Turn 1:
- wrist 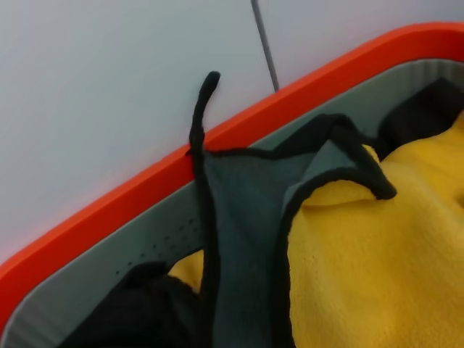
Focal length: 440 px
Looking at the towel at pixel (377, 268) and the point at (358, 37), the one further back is the point at (358, 37).
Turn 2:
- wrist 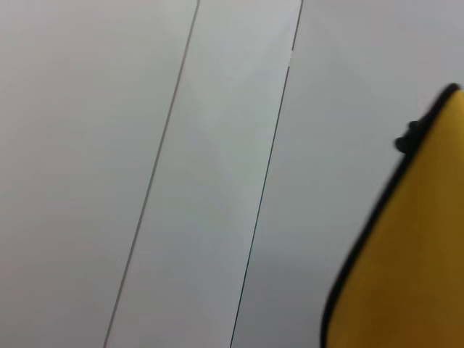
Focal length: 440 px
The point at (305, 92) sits 37.9 inches from the camera.
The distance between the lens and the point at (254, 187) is 35.7 inches.
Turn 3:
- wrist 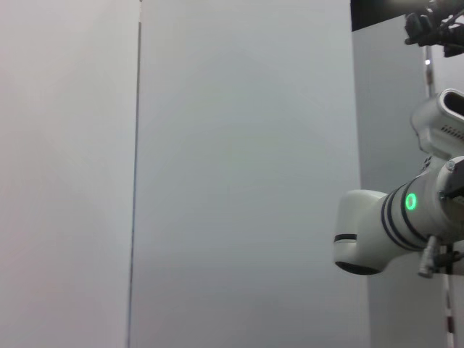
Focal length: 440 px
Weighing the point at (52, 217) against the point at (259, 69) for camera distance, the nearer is the point at (52, 217).
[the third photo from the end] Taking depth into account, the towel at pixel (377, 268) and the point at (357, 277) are 0.4 inches apart.
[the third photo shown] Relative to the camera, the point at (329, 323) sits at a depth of 27.1 inches.
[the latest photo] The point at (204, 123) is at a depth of 29.6 inches.
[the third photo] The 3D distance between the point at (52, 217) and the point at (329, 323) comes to 17.2 inches.
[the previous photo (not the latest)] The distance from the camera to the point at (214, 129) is 29.4 inches.
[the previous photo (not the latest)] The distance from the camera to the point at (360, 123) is 35.9 inches.
